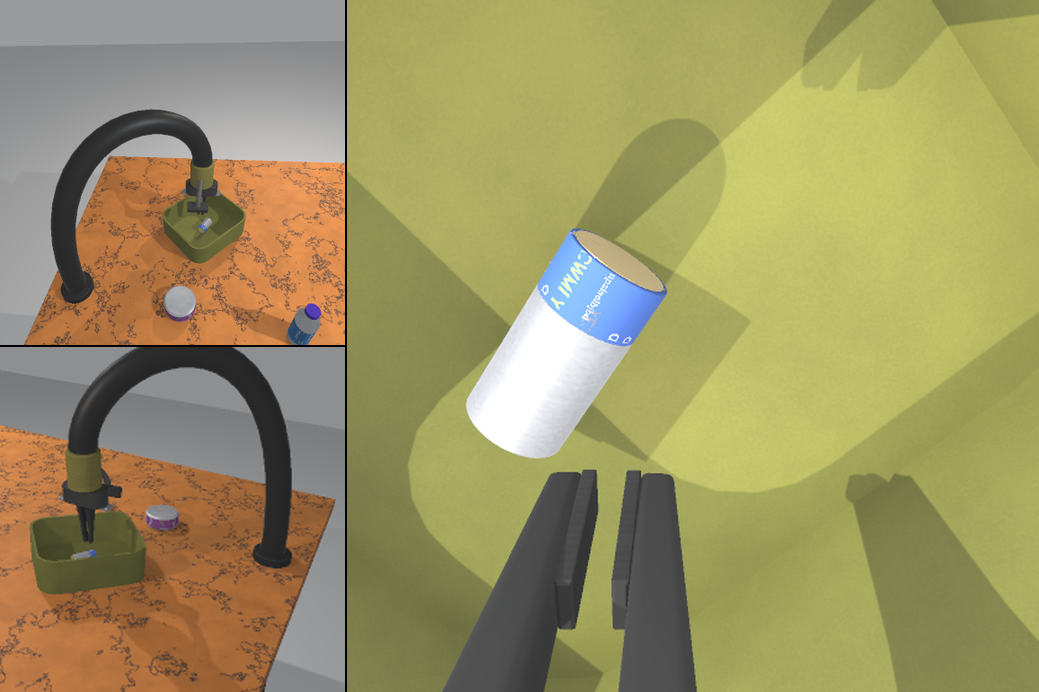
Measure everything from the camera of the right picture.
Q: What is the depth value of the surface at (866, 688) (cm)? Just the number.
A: 12.8
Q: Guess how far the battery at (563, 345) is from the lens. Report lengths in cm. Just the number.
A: 12.7
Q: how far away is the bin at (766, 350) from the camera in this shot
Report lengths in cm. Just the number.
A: 15.7
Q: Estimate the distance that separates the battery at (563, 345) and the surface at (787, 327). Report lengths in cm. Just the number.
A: 6.0
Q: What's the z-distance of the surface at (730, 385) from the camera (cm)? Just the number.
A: 16.0
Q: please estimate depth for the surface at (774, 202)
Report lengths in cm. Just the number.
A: 14.4
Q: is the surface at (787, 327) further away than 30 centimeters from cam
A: no
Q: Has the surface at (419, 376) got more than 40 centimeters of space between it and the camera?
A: no
